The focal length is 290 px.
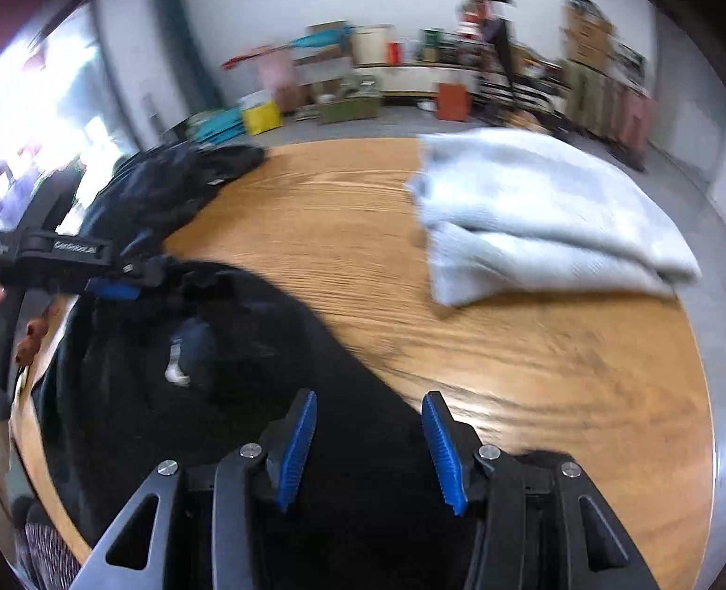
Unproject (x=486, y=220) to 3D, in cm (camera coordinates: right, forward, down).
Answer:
(9.7, 21.0, -6.1)

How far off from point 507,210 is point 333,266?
15.7 cm

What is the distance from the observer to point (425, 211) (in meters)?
0.24

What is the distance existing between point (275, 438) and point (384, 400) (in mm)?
94

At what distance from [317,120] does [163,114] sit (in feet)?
4.79

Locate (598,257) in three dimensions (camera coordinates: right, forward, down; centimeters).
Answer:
(19.2, 17.7, -3.6)

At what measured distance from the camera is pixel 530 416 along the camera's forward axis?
0.15m

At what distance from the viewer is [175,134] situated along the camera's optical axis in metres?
1.94

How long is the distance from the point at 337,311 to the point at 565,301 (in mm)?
192

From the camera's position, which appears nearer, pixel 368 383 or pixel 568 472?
pixel 568 472

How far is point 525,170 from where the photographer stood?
0.727 ft

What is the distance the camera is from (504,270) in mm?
186

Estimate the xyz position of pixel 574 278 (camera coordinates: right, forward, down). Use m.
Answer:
(0.165, 0.182, -0.016)

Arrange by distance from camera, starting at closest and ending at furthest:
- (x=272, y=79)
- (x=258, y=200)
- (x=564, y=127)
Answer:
(x=258, y=200) → (x=564, y=127) → (x=272, y=79)

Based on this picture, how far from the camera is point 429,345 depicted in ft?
0.64

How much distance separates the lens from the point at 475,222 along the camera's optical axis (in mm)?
213

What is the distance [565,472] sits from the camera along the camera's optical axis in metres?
0.05

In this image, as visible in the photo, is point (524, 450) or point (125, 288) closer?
point (524, 450)

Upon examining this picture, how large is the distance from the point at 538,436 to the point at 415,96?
90.77 inches

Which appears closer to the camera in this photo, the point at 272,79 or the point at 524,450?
the point at 524,450

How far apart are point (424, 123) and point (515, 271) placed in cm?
182.3

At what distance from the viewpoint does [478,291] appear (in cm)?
19.6

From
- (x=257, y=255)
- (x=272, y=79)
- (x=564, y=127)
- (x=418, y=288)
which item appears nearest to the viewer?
(x=418, y=288)
